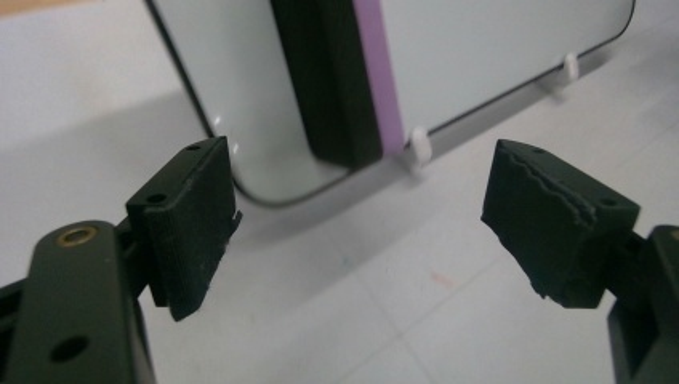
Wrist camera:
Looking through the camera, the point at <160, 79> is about 27.3 cm away.
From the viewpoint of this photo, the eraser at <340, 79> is 13.8 cm away.
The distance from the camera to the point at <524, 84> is 26.6 cm.
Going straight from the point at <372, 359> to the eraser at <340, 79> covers 13.6 cm.
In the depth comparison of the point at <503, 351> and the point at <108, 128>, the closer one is the point at <503, 351>.
